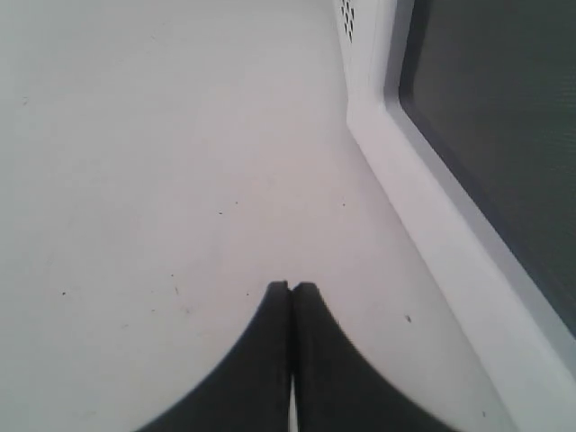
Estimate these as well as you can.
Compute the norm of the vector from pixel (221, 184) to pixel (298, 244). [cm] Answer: 8.3 centimeters.
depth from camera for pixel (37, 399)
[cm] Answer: 22.0 centimeters.
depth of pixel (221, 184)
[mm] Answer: 336 millimeters.
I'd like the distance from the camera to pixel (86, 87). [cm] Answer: 44.8 centimeters.
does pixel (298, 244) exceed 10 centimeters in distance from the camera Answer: Yes.
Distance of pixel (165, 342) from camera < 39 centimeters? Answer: Yes.
